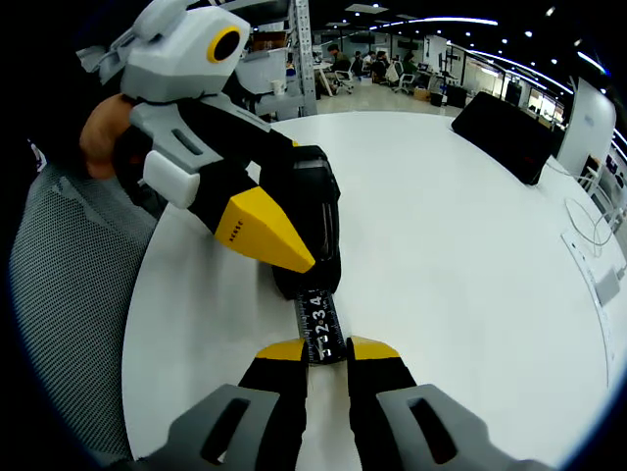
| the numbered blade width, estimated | 0.9 inches |
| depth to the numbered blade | 4.6 inches |
